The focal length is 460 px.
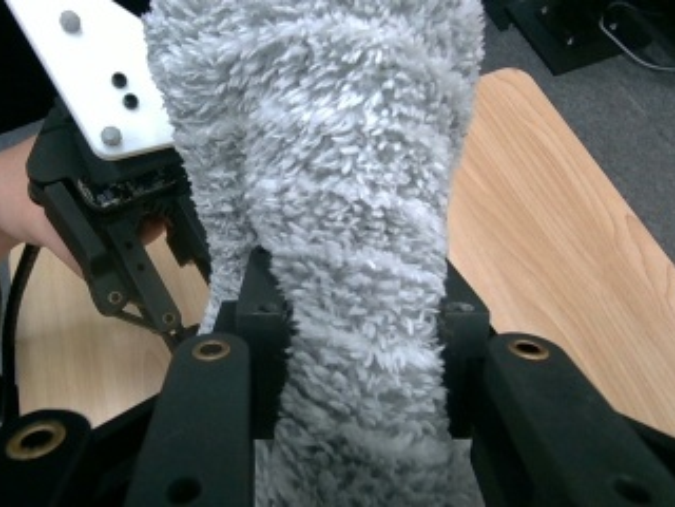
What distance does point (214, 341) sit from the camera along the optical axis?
0.075 m

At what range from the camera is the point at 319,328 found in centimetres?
8.0

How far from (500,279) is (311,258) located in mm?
382

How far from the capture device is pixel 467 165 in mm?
480

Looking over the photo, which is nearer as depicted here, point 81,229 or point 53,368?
point 81,229

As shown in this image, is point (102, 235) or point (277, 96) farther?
point (102, 235)

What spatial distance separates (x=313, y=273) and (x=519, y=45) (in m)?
1.549

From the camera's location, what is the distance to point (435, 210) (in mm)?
82

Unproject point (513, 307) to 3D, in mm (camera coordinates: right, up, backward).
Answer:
(155, -48, -417)

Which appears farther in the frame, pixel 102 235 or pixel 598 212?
pixel 598 212

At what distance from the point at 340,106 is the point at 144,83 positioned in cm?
8.8

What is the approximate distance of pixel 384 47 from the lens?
0.247 feet

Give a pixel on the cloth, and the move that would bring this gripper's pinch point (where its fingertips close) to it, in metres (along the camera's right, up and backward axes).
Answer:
(355, 212), offset (0.002, 0.013, 0.036)

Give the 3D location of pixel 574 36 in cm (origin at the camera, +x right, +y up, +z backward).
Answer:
(66.7, 61.2, -133.7)

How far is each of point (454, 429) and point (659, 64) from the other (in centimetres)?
162.5

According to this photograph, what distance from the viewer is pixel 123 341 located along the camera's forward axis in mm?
417

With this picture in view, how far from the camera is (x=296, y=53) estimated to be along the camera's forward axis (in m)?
0.078

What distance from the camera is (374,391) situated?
0.077 m
